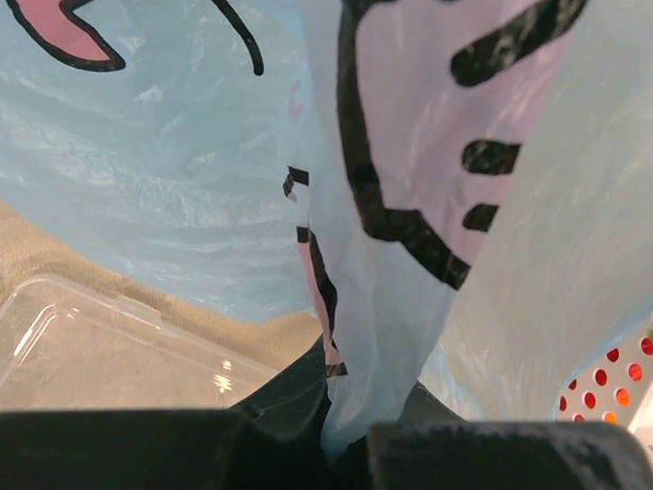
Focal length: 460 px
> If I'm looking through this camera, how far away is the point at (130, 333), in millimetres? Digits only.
220
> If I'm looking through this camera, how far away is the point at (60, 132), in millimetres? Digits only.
183
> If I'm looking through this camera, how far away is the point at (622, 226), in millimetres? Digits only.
156
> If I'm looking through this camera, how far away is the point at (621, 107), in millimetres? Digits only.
154
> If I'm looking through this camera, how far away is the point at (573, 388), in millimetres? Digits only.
238
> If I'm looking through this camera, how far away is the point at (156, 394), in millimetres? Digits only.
235
